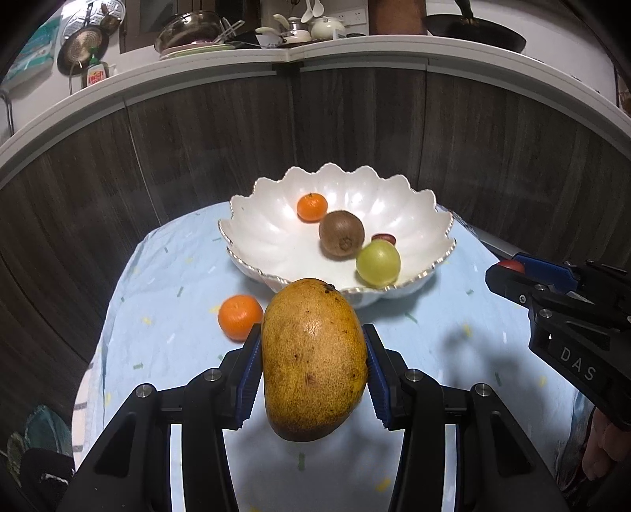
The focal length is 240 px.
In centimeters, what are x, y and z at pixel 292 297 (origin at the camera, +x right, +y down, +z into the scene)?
(-0.9, 1.3, 10.5)

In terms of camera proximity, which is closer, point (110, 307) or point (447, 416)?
point (447, 416)

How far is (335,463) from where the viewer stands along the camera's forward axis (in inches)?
5.27

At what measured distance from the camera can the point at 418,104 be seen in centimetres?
36.9

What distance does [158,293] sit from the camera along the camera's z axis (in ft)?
0.886

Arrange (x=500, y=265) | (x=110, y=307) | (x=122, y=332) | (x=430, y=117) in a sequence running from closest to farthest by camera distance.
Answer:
1. (x=500, y=265)
2. (x=122, y=332)
3. (x=110, y=307)
4. (x=430, y=117)

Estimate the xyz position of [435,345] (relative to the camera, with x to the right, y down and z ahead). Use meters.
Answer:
(0.118, 0.075, 0.203)

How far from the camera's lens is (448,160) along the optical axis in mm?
399

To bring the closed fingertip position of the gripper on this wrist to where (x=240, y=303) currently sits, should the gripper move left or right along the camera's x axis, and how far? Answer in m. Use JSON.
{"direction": "left", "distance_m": 0.066}

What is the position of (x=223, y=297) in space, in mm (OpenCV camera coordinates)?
(-103, 35, 266)

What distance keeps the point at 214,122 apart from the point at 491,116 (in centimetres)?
57.6

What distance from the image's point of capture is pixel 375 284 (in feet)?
0.800

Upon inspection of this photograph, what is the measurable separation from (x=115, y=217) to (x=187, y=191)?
179 mm

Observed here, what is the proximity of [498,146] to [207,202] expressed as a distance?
647mm

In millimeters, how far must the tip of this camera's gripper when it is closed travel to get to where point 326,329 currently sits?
38

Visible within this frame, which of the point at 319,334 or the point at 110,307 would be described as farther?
the point at 110,307

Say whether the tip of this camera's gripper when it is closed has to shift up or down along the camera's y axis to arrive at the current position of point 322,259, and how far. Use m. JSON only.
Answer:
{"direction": "up", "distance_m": 0.045}

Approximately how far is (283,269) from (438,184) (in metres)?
0.384

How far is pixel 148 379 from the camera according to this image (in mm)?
182

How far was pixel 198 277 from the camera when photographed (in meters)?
0.292

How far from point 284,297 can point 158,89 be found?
51.9cm

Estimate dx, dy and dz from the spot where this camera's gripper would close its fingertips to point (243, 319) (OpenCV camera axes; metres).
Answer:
(-0.062, 0.012, 0.079)

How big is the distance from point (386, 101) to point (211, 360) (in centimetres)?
55.0

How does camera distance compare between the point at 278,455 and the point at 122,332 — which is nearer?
the point at 278,455

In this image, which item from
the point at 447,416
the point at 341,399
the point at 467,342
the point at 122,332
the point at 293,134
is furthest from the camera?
the point at 293,134

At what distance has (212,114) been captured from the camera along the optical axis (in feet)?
1.427

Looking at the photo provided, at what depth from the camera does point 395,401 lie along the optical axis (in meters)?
0.066
